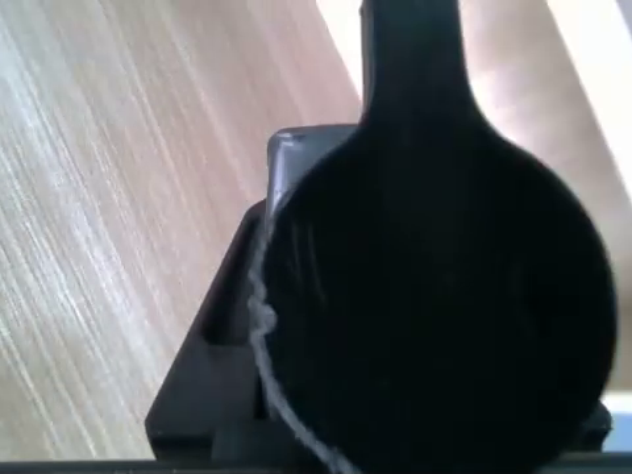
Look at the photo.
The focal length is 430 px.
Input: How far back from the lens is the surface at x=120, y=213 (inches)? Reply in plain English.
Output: The surface at x=120, y=213 is at a depth of 11.5in.
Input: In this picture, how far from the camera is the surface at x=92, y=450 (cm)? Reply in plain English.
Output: Along the camera's viewing axis, the surface at x=92, y=450 is 24.5cm out.
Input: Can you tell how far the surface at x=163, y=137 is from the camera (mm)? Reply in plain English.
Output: The range from the camera to the surface at x=163, y=137 is 332mm.
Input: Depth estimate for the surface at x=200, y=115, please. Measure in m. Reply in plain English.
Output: Seen from the camera, the surface at x=200, y=115 lies at a depth of 0.362m.
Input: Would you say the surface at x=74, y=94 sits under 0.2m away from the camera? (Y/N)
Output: N
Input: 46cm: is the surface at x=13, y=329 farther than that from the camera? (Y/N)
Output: N
